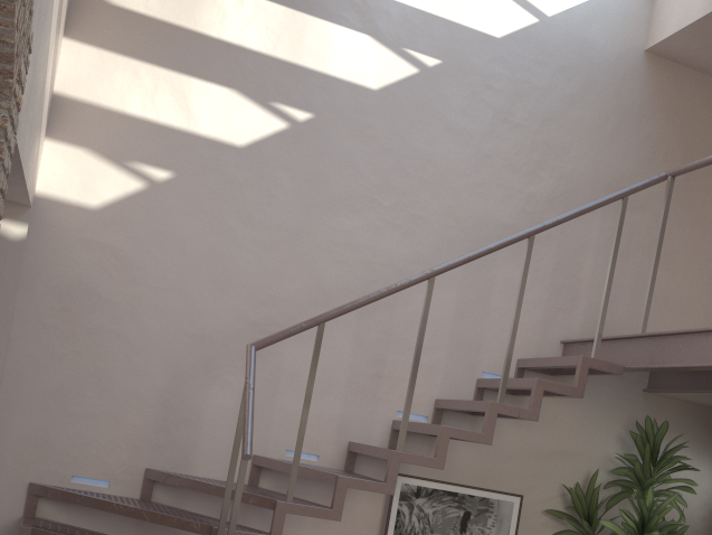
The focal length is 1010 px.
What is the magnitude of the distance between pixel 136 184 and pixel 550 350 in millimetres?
2749

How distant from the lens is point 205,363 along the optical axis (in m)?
6.10

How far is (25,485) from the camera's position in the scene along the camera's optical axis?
576 cm

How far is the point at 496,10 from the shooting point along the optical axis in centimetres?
682

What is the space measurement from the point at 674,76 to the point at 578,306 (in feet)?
5.66

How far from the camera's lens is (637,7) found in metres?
7.11

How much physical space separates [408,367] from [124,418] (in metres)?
1.73

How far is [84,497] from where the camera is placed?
555 cm

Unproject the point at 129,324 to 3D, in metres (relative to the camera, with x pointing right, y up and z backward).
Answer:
(-1.28, -0.34, -6.02)

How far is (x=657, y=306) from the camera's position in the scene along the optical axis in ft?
22.8

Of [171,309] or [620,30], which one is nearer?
[171,309]

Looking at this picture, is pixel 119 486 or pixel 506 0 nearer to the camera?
pixel 119 486

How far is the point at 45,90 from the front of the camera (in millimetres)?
5427

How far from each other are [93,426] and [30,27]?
2.61 m

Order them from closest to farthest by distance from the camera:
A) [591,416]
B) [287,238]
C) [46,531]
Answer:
[46,531]
[287,238]
[591,416]

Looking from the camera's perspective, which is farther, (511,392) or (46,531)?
(511,392)

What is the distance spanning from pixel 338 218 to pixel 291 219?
0.29 metres

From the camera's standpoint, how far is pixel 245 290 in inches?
245

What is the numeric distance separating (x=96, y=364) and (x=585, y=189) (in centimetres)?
331

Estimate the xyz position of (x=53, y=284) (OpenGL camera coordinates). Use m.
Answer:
(-1.66, -0.12, -5.94)

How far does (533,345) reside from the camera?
21.8 feet

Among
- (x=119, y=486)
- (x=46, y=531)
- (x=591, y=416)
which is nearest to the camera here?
(x=46, y=531)

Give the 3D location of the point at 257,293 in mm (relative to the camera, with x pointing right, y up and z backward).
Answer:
(-579, -168, -6225)
